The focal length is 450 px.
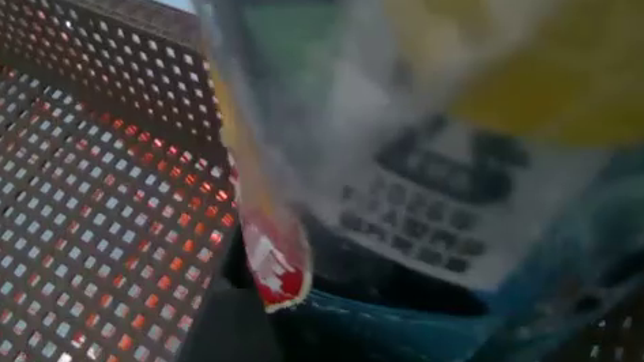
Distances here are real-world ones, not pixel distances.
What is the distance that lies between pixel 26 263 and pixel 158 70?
13.3 centimetres

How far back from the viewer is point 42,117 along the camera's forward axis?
276mm

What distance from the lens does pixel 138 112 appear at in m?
0.265

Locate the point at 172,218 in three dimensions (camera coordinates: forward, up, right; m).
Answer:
(0.245, -0.021, -0.084)

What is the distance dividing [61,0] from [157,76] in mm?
62

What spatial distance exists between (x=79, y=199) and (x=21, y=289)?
0.057m

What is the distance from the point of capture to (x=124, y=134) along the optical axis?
269 mm

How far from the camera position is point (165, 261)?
236 millimetres

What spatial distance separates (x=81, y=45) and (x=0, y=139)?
0.091 meters

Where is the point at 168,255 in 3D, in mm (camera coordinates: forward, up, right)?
(237, -40, -84)

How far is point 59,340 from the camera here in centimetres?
22.3

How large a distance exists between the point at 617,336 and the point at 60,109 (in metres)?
0.314

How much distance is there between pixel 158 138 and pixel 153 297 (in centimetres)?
9.6

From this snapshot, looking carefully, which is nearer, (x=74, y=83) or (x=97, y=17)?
(x=97, y=17)

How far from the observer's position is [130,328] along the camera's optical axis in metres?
0.224

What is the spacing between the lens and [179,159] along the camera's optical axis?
26.0 centimetres

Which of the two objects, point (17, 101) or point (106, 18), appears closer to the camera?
point (106, 18)

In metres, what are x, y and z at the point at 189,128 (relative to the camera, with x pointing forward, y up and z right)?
(0.250, 0.030, -0.075)

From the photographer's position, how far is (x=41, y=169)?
263 mm

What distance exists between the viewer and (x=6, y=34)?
0.901 ft

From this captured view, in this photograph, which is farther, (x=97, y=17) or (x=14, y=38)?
(x=14, y=38)
